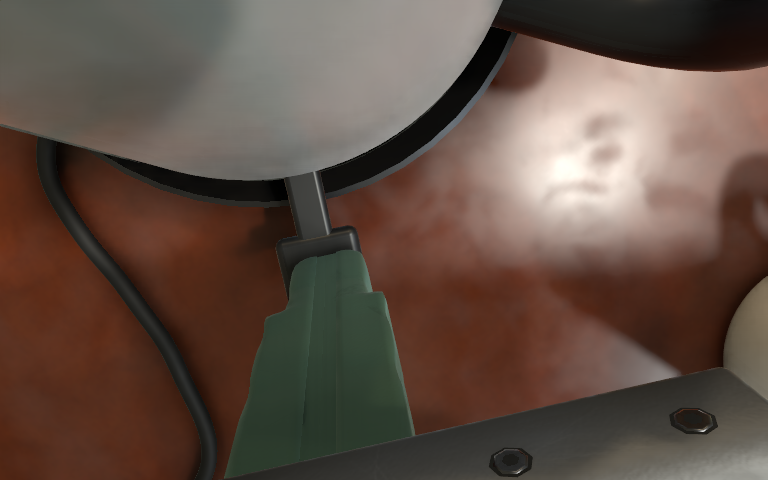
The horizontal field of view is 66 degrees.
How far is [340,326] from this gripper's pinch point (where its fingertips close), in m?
0.055

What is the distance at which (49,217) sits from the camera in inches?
8.51

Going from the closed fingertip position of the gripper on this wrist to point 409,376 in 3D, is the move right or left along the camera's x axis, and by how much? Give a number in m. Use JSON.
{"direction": "right", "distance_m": 0.025}

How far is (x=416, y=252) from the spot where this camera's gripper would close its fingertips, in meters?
0.049

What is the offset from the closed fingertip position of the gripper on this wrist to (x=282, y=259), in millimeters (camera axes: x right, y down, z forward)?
(-16, -9, -2)

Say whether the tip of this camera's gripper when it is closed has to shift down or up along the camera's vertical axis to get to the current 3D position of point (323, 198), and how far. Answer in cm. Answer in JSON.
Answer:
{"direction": "up", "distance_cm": 2.8}

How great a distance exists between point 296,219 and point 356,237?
1.9 centimetres

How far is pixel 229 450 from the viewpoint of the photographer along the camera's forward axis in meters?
0.232

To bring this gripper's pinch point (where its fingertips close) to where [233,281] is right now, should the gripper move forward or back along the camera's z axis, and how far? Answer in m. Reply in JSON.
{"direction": "forward", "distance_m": 0.038}

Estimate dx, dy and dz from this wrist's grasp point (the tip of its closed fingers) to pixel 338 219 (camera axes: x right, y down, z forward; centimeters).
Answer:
(-0.2, -2.3, 3.6)

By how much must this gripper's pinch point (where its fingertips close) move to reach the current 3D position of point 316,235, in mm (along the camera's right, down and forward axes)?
(-6, -17, -2)

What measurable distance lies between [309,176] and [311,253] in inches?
0.93

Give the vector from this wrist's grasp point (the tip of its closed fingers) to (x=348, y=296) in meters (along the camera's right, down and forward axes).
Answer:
(0.006, -0.002, -0.040)

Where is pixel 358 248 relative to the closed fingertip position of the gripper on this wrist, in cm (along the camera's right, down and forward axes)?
(0.7, -1.3, 0.0)

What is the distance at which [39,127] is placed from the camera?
7.6 cm

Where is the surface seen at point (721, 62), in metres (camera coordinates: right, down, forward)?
(0.076, -0.040, 0.134)

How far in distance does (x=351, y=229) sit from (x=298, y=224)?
16mm

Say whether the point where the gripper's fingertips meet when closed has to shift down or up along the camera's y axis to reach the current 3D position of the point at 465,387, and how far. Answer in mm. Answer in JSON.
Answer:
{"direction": "down", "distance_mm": 42}

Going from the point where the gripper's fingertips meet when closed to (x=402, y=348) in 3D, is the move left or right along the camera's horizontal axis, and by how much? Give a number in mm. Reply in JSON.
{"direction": "right", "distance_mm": 22}

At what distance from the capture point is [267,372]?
0.118 metres
